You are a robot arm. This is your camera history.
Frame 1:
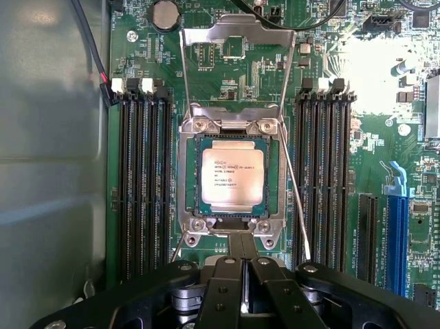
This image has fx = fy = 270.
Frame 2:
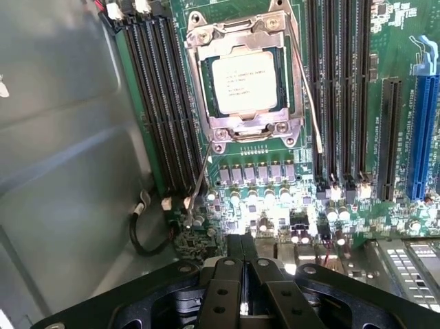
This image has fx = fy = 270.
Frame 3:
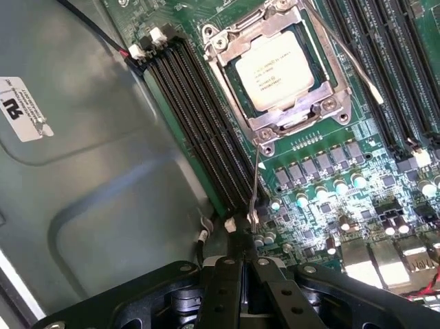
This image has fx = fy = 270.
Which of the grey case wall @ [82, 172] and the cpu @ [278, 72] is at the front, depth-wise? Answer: the grey case wall
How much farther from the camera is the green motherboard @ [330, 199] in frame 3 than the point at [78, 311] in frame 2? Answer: 12.7 cm
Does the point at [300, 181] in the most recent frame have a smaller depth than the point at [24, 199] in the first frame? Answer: no
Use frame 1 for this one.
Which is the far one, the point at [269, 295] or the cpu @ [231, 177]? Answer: the cpu @ [231, 177]
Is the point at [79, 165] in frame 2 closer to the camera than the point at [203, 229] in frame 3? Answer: yes
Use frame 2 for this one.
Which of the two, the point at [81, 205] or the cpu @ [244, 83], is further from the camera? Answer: the cpu @ [244, 83]
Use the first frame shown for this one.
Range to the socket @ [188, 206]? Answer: around 19.6 cm
